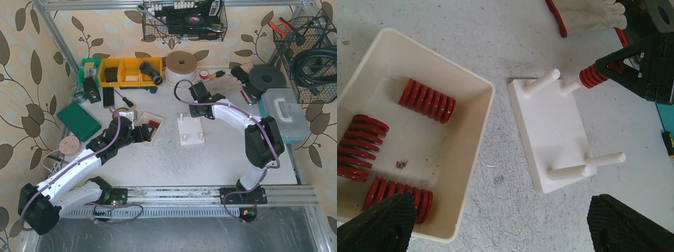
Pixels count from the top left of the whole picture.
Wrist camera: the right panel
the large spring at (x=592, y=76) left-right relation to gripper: right
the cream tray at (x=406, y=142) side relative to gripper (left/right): left
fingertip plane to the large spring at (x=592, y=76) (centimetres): 23.8
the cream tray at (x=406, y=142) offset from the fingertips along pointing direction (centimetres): 12.9
